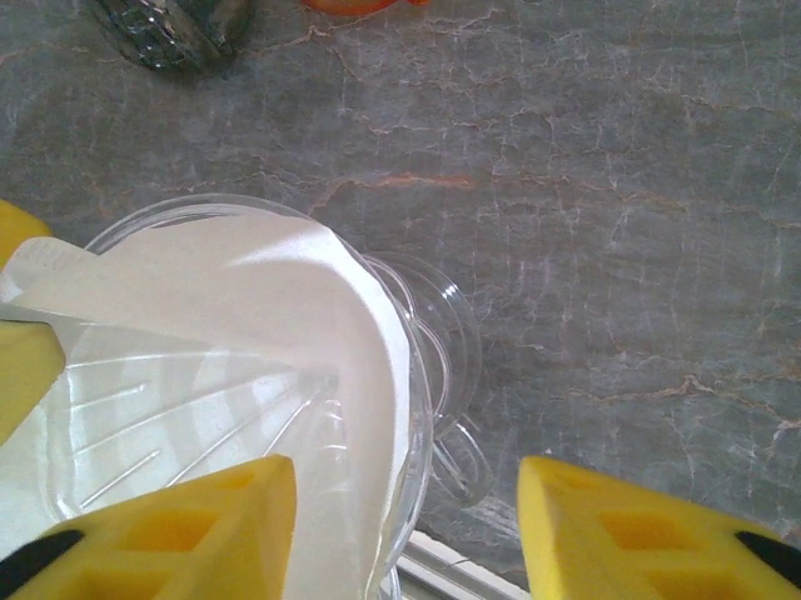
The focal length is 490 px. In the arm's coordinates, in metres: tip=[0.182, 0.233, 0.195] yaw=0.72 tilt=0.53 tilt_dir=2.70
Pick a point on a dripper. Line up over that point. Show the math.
Dripper: pixel (441, 328)
Where the gripper would land: (417, 464)
Offset right in the image: about -0.022 m, ignoring height (the point only appears right of the landing spot because of the viewpoint)
Offset up in the image: about 0.022 m
Image right, in the arm's axes = (cos(yaw), sin(yaw)) = (cos(0.72), sin(0.72)) = (0.752, 0.659)
Image up, in the arm's axes = (-sin(yaw), cos(yaw)) = (-0.659, 0.752)
Move = offset right * image right + offset up * image up = -0.022 * (0.752, 0.659) + 0.022 * (-0.659, 0.752) = (-0.031, 0.002) m
Goal = tip + move = (0.182, 0.233) + (-0.031, 0.002) = (0.151, 0.235) m
Length of the move = sqrt((-0.031)^2 + 0.002^2) = 0.031 m
Already lined up (within 0.02 m)? 0.031 >= 0.02, so no
